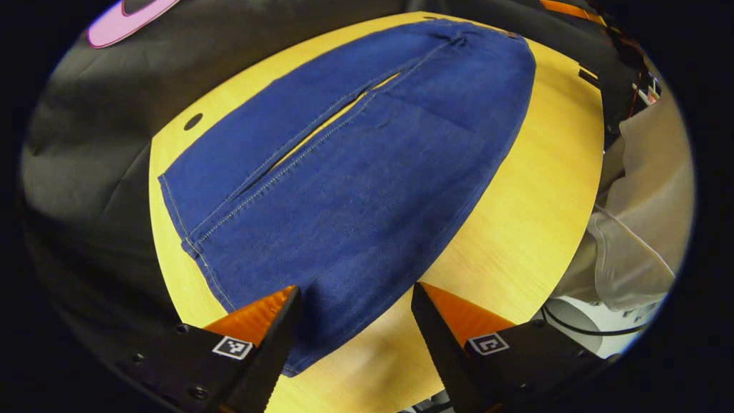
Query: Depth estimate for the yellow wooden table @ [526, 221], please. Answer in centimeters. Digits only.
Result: 15.5
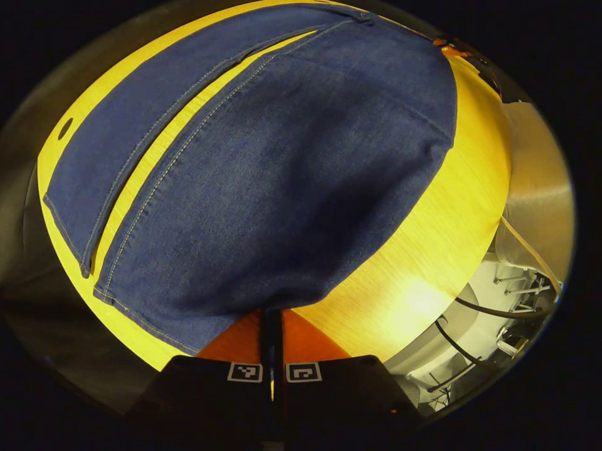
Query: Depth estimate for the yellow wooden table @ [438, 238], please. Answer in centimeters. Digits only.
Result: 13.7
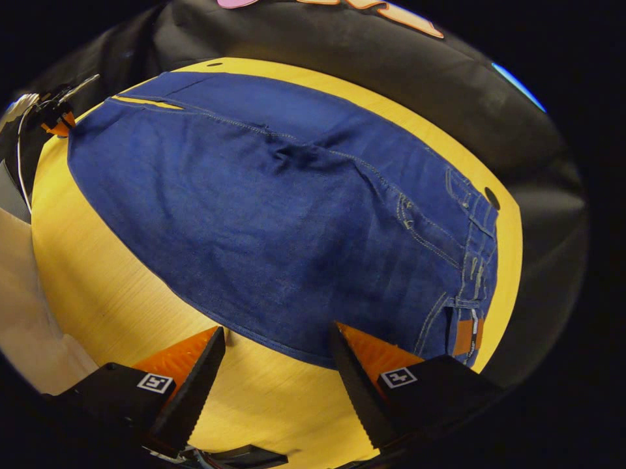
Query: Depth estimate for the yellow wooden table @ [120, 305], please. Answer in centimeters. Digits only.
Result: 12.1
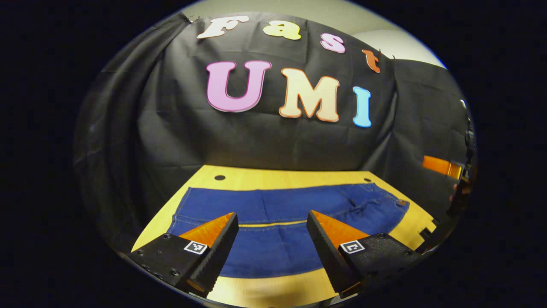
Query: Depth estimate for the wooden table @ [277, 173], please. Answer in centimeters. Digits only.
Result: 60.6
